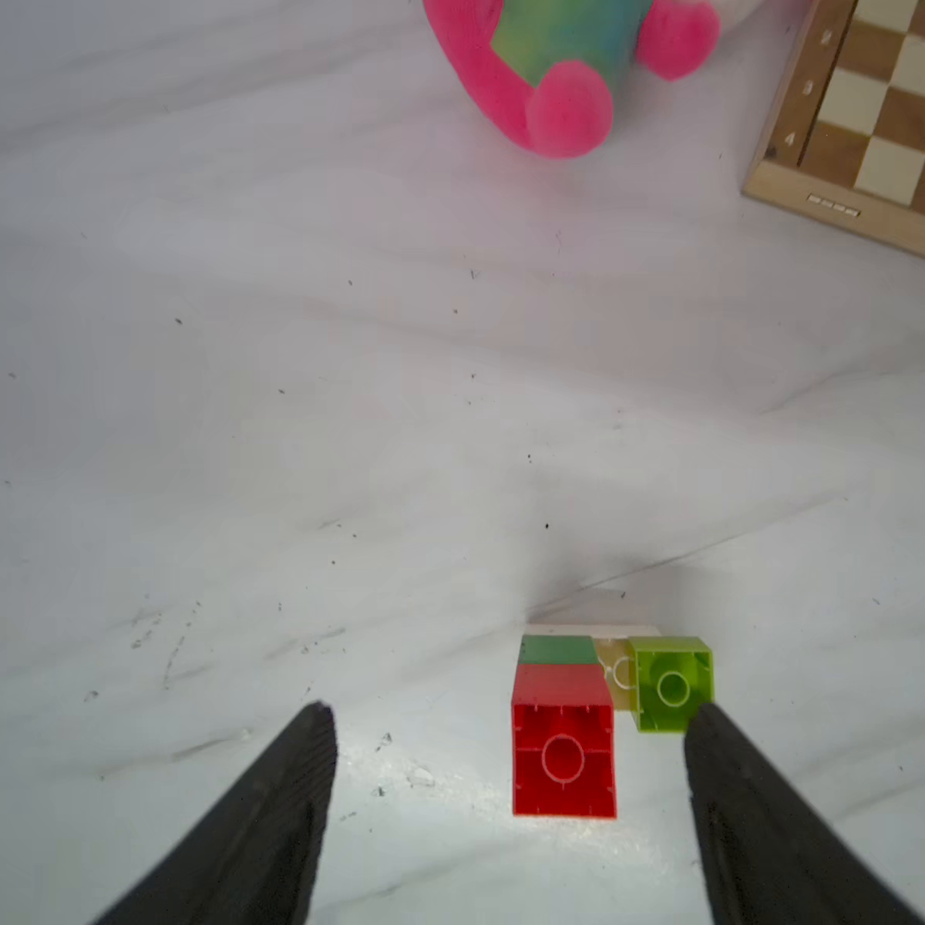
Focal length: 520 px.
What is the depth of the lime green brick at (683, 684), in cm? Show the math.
Actual span: about 3.2 cm
Endpoints: (637, 684), (713, 684)
Apparent span = 713 - 637 = 76 px
Distance from the camera = focal length * actual span / apparent span = 520 * 3.2 / 76 = 21.9 cm
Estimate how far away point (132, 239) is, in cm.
30.3
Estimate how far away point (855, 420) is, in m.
0.262
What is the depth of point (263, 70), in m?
0.308
